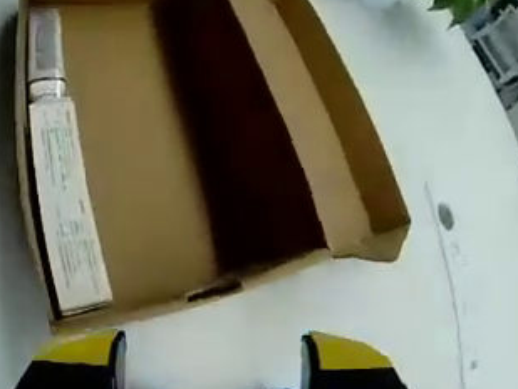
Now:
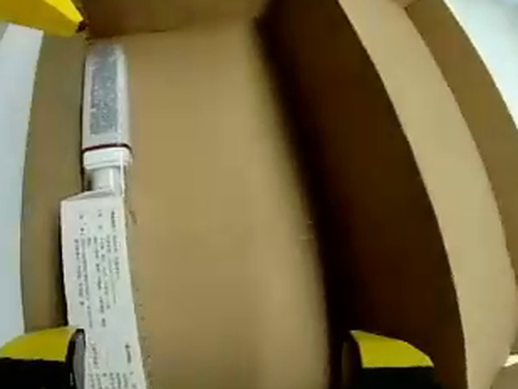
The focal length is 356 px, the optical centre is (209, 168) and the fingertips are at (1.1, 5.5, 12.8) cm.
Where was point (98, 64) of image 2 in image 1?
[40, 21]
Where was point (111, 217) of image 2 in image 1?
[66, 115]
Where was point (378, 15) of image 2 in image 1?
[254, 7]
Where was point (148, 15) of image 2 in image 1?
out of view
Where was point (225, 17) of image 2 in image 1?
out of view
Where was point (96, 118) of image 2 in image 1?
[40, 59]
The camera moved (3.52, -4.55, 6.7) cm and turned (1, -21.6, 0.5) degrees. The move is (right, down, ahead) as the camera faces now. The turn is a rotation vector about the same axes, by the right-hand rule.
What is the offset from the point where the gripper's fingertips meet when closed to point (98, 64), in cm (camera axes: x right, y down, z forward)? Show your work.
Match in image 1: (40, 21)
Lens distortion: too large to triangulate
Depth ≈ 21.6 cm
Right of the camera ≈ -7.2 cm
Down from the camera ≈ -6.8 cm
From the fingertips = (right, down, depth) - fingertips = (-7.2, -6.8, 21.6) - (1.1, 5.5, 12.8) = (-8.3, -12.3, 8.8) cm
If I closed now, would that point be between the fingertips? no
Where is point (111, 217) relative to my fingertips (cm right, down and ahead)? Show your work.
Match in image 1: (66, 115)
Lens distortion: too large to triangulate
Depth ≈ 14.1 cm
Right of the camera = (x - centre x) · depth / focal length = (111 - 209) · 14.1 / 356 = -3.9 cm
Down from the camera = (y - centre y) · depth / focal length = (217 - 168) · 14.1 / 356 = 1.9 cm
From the fingertips = (right, down, depth) - fingertips = (-3.9, 1.9, 14.1) - (1.1, 5.5, 12.8) = (-5.0, -3.6, 1.3) cm
If I closed now, would that point be between the fingertips? no
